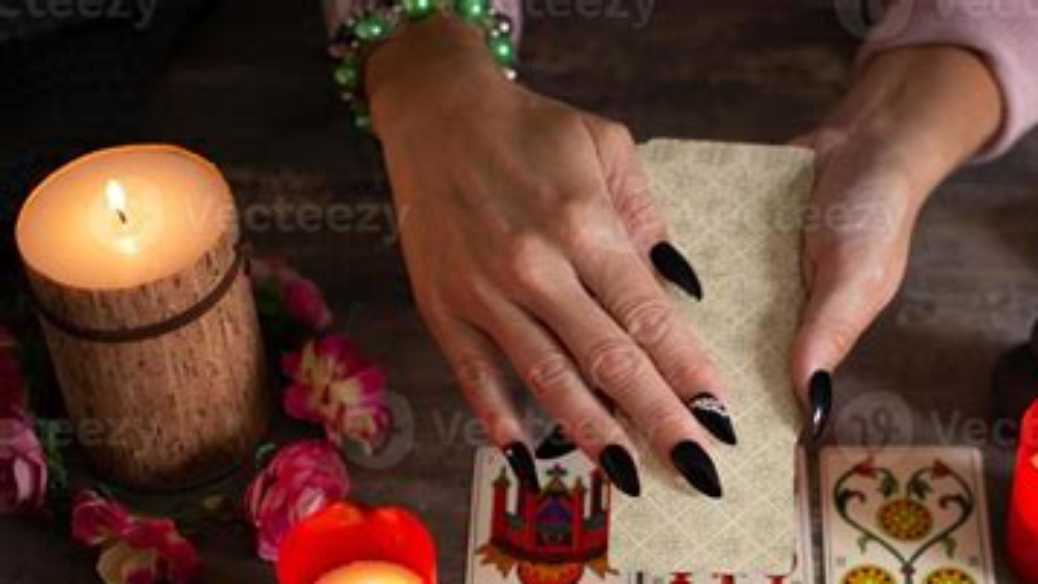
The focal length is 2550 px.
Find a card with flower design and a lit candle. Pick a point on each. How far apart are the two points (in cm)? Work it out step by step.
Card with flower design: pixel (908, 570), depth ≈ 91.6 cm
Lit candle: pixel (149, 315), depth ≈ 86.7 cm
Difference in the image plane ≈ 27.7 cm
Depth difference = 91.6 − 86.7 = 4.9 cm
Total distance = √(difference in the image plane² + depth difference²) = √(27.7² + 4.9²) = 28.1 cm
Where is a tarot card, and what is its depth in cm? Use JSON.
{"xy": [545, 582], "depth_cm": 91.0}
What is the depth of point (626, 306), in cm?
89.9
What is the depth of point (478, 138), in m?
0.93
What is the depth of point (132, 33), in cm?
104.9
